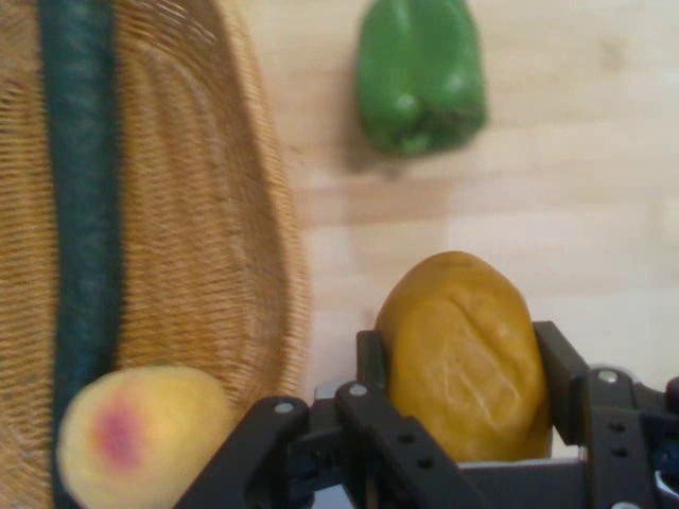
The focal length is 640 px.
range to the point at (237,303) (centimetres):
36.6
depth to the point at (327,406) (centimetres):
14.3
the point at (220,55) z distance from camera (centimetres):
34.8
